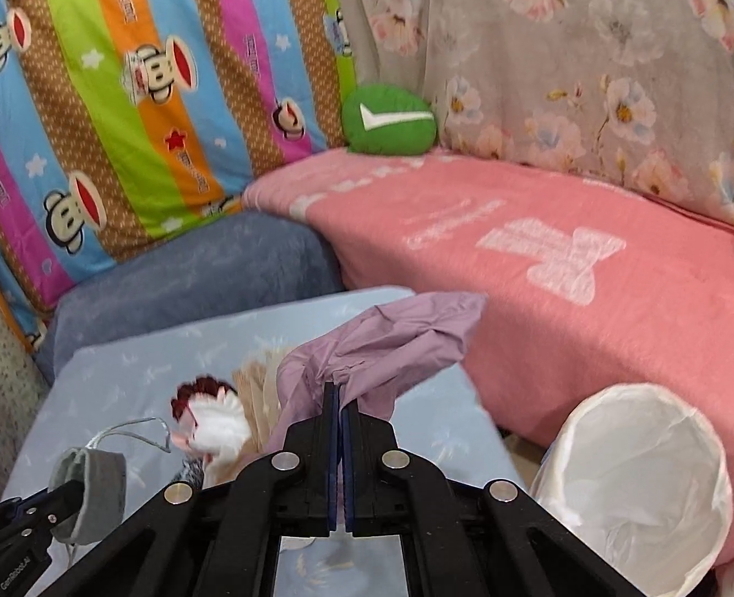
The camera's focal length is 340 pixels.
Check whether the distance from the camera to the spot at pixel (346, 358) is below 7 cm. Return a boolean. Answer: false
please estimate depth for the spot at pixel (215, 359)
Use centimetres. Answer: 42.8 cm
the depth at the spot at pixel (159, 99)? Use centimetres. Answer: 67.7 cm
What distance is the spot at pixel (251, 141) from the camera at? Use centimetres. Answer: 94.0 cm
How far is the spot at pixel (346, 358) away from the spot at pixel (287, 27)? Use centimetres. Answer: 116.9 cm
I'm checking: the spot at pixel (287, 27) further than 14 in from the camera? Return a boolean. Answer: true
